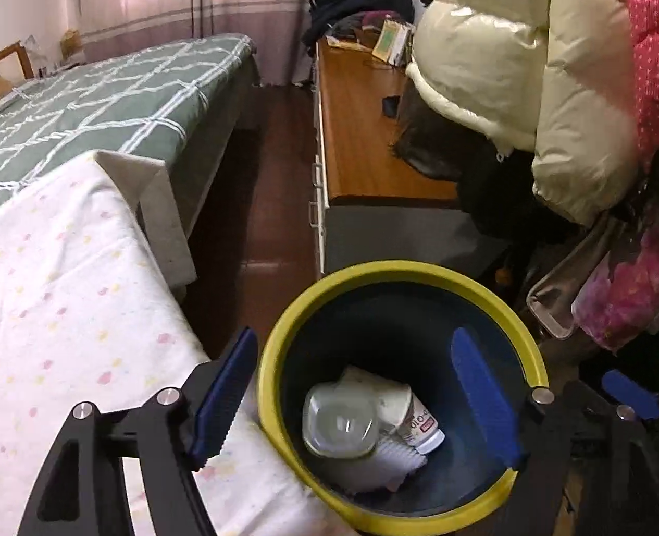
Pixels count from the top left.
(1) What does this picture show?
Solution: A gripper's two arms reach over a yellow-rimmed bin holding some discarded items, in a bedroom with a bed, a wooden-topped dresser and hanging clothes.
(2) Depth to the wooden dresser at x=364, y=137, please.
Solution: 72.2 cm
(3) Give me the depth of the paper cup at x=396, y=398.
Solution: 34.8 cm
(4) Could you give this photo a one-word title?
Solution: Bedroom
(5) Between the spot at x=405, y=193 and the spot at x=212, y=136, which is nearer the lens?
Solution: The spot at x=405, y=193
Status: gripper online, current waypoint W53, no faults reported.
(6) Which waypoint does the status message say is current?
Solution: The current waypoint is W53.
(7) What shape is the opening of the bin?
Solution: Round, like a circle
